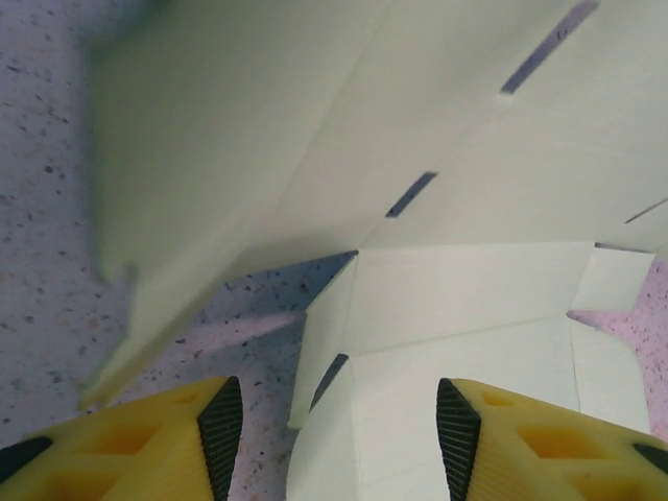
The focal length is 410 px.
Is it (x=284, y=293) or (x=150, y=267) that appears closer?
(x=150, y=267)

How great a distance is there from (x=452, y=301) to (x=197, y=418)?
123mm

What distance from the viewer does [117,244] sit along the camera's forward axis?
14.5 centimetres

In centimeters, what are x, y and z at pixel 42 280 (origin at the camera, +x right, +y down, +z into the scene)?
(-9.8, 1.0, 13.5)

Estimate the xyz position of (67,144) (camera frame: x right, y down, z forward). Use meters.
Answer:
(-0.095, -0.038, 0.144)

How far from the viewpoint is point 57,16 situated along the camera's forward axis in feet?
0.489

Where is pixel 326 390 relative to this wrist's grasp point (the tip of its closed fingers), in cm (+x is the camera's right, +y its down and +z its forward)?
(-0.4, 1.9, 6.0)

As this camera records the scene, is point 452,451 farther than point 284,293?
No

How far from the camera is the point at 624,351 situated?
227 mm

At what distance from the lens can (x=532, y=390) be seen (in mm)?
196

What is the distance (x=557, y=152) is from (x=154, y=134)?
5.50 inches

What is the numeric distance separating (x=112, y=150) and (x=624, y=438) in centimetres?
16.8

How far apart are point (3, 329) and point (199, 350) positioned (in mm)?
61

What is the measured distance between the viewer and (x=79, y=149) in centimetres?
14.5

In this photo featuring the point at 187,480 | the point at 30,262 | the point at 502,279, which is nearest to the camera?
the point at 187,480

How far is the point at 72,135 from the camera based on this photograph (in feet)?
0.476

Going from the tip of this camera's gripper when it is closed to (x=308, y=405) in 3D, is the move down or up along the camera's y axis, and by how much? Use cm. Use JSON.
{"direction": "down", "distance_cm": 2.4}

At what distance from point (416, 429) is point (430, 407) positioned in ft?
0.034

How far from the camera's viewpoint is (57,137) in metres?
0.143

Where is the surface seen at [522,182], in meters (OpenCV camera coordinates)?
(0.058, -0.021, 0.125)

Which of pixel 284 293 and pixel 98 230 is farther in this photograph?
pixel 284 293

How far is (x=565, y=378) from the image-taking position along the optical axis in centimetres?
20.8

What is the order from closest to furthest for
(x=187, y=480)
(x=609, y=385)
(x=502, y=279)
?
(x=187, y=480) < (x=502, y=279) < (x=609, y=385)

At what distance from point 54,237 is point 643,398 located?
29.7 cm

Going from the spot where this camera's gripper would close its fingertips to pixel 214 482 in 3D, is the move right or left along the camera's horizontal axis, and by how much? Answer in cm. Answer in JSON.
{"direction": "left", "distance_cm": 2.4}

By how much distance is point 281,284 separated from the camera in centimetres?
16.6

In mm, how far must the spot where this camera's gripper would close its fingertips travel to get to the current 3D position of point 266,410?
74
